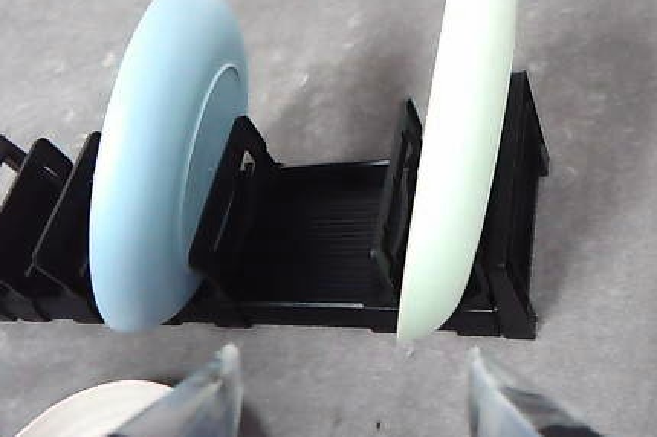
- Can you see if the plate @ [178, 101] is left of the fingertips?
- yes
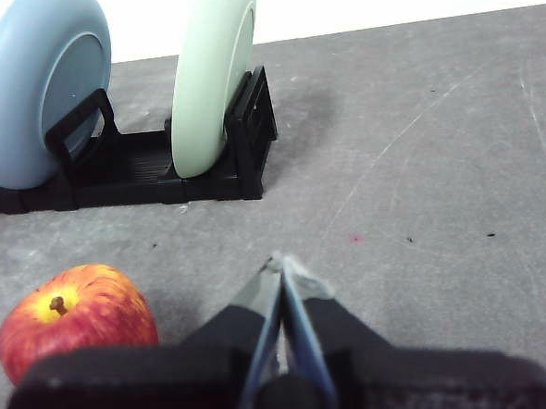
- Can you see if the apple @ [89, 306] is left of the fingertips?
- yes
